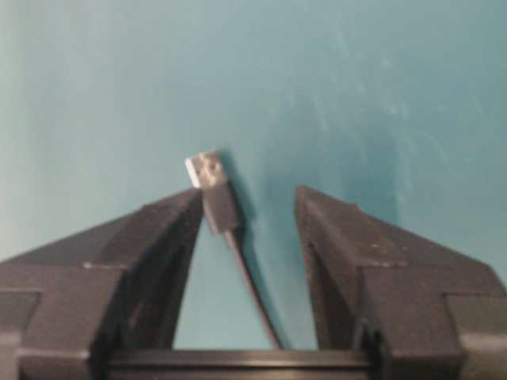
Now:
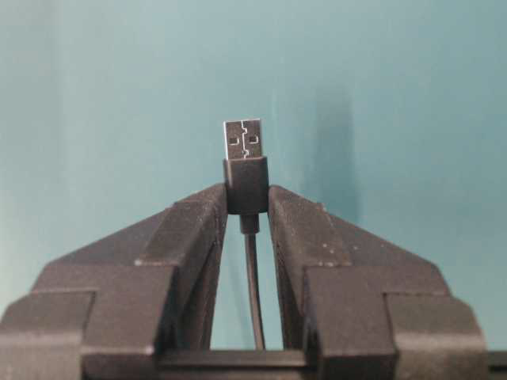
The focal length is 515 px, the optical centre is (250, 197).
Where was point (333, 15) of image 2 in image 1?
out of view
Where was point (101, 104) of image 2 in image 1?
out of view
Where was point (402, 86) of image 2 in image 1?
out of view
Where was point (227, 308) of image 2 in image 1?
[265, 155]
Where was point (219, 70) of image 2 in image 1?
out of view
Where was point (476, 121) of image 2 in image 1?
out of view
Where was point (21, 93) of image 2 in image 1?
out of view
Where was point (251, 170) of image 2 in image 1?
moved
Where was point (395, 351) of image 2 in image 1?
on the gripper
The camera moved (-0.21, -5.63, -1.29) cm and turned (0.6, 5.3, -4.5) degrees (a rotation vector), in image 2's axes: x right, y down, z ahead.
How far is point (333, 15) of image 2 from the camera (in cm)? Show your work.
In image 1: out of view, so can't triangulate
Estimated depth ~ 19.9 cm
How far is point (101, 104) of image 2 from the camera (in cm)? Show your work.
In image 1: out of view, so can't triangulate
Estimated depth ~ 20.6 cm
